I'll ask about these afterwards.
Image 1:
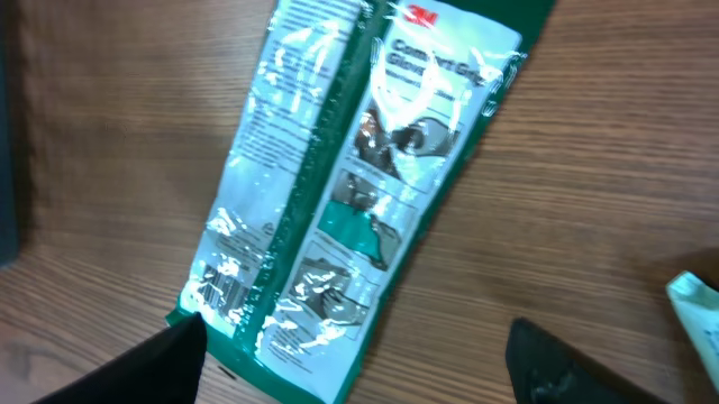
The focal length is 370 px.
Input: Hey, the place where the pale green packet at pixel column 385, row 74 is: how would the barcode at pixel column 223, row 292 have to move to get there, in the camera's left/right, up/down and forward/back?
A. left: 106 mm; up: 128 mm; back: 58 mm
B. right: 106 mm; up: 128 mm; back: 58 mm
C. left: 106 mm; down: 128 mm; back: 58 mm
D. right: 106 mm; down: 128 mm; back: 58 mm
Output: B
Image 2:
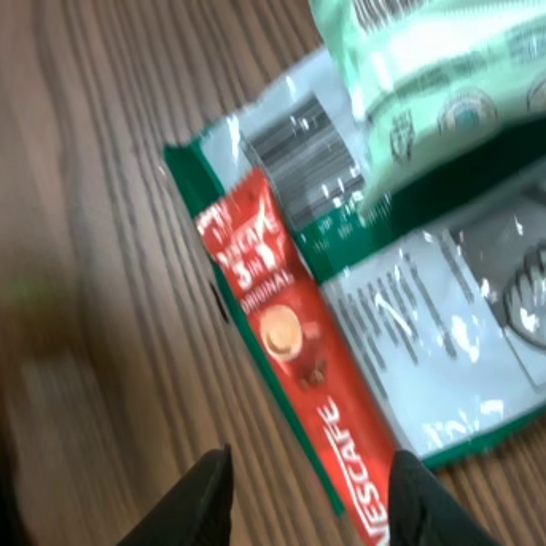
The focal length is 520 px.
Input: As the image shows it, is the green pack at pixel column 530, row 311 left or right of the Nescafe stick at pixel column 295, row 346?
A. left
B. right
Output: B
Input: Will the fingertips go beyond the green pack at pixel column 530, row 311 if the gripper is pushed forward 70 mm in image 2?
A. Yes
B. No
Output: A
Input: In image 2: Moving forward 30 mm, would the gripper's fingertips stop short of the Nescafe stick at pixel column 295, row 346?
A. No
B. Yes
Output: B
